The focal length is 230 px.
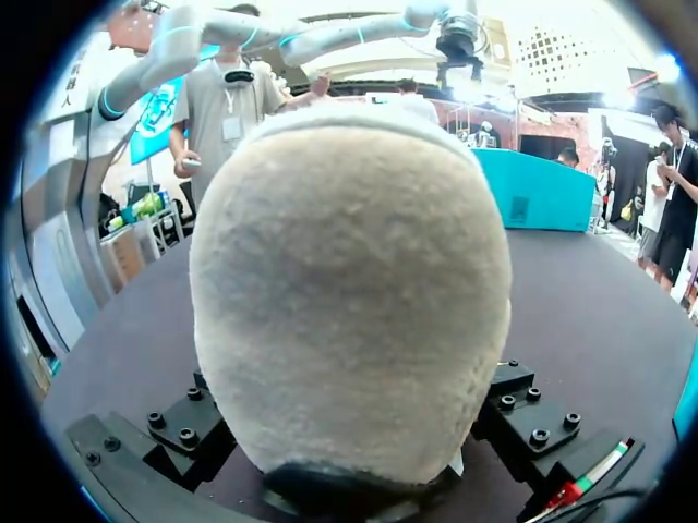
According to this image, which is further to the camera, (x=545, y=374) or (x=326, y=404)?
(x=545, y=374)

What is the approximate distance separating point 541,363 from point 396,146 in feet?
0.545

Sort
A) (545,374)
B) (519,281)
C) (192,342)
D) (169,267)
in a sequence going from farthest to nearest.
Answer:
(169,267) > (519,281) > (192,342) > (545,374)

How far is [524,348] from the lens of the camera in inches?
5.14

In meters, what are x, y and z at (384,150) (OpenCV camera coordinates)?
(0.004, -0.022, 0.040)

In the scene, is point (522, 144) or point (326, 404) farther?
point (522, 144)

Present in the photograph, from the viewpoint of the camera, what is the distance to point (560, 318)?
0.488ft

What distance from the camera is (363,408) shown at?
42 millimetres

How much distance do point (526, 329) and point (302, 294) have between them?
0.181 metres

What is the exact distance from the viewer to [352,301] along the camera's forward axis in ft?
0.137

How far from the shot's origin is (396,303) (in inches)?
1.66

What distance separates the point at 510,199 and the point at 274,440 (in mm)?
428

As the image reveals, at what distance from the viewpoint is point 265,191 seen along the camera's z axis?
0.129ft

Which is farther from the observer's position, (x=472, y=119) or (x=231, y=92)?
(x=472, y=119)

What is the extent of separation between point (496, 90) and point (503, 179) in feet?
20.961

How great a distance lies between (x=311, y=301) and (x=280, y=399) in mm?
24

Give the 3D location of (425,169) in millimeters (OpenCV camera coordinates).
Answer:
(12, -19, 40)

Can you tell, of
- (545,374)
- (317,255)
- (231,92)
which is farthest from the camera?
(231,92)

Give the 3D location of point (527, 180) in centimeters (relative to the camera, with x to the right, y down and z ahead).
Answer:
(28.5, -15.4, 30.7)

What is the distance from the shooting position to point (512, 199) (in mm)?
327

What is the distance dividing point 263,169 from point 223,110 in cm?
93.7

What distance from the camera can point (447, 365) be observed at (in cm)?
4.5

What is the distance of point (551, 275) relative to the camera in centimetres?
21.2
